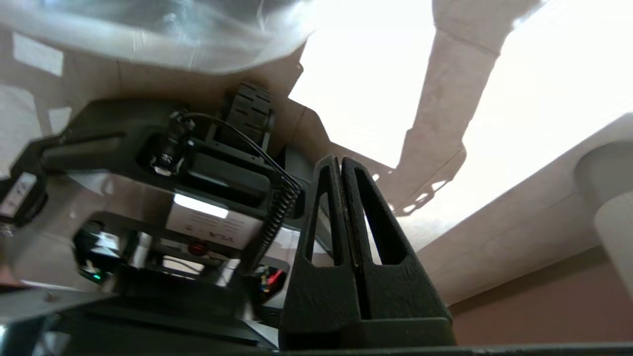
Please report the distance between the lens and the spot at (586,220). Measure in centimetres.
Answer: Around 72.9 cm
Quick one: depth of the spot at (532,123)? Measure in centimetres.
Answer: Around 53.1 cm
I want to know how far the spot at (526,42) is from the camera. Measure in centimetres.
Answer: Around 42.3 cm
At what distance from the camera does the spot at (259,56) appear? Measure in centimetres.
Answer: Around 47.4 cm
In this image, is the spot at (319,130) over 100 cm away from the camera?
Answer: Nope
I'd like to know the distance between the spot at (532,123) and the spot at (604,232). Measure in centimetres.
Answer: Around 22.0 cm
Camera-to-spot at (21,113) range? Measure in centimetres.
Answer: Around 59.7 cm
The spot at (604,232) is how far from the camera? Measure in centimetres.
Answer: Around 52.7 cm
